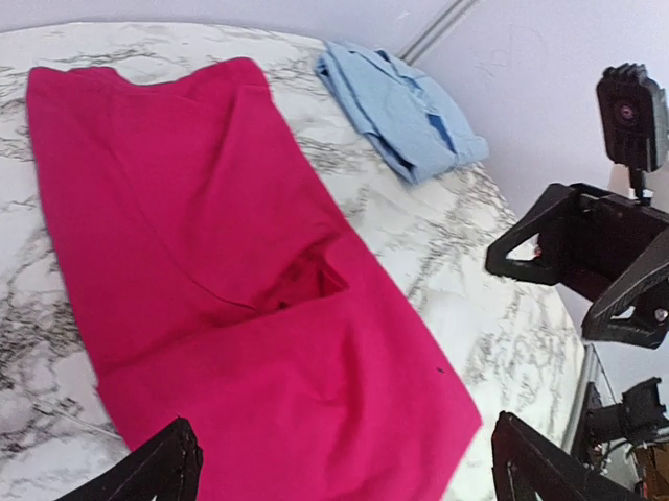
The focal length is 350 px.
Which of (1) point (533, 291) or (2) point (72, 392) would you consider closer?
(2) point (72, 392)

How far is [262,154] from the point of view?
0.917 feet

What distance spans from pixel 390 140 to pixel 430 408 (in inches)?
11.81

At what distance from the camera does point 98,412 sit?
0.477 feet

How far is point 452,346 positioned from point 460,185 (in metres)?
0.275

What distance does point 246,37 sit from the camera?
0.373 m

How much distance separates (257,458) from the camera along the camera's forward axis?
177 millimetres

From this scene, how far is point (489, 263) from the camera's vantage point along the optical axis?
183 millimetres

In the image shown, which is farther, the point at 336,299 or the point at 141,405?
the point at 336,299

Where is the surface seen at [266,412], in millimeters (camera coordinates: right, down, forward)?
(-44, 92, 191)

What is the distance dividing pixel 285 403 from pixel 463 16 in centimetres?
74.2

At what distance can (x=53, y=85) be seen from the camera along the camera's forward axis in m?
0.176

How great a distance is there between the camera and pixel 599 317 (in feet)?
0.400

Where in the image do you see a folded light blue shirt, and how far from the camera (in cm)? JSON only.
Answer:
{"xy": [402, 104], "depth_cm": 45.0}

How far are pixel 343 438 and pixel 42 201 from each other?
0.243 metres

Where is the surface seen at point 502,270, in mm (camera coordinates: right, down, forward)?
(92, 8, 189)

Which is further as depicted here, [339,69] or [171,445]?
[339,69]

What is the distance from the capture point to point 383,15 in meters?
0.507
